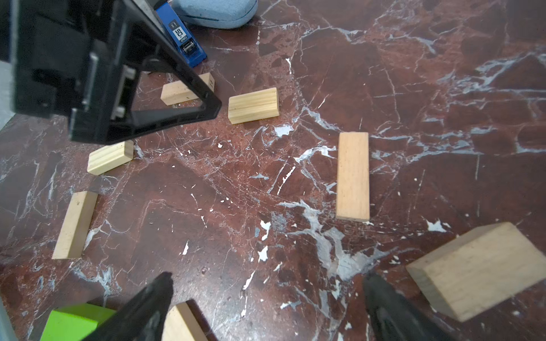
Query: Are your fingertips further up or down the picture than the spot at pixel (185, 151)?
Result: In the picture, the fingertips appear further down.
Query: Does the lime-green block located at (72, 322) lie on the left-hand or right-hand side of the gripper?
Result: Hmm, left.
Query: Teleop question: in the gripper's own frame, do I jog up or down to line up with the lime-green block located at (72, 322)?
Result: Move down.
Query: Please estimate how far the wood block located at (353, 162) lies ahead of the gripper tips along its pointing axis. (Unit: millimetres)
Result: 95 mm in the pointing direction.
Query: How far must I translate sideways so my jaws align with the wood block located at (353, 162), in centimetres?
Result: 8.1 cm to the right, approximately.
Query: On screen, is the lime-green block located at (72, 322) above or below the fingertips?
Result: The lime-green block located at (72, 322) appears below the fingertips in the shot.
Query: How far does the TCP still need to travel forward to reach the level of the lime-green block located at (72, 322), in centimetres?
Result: Roughly 3.6 cm ahead of the tips.
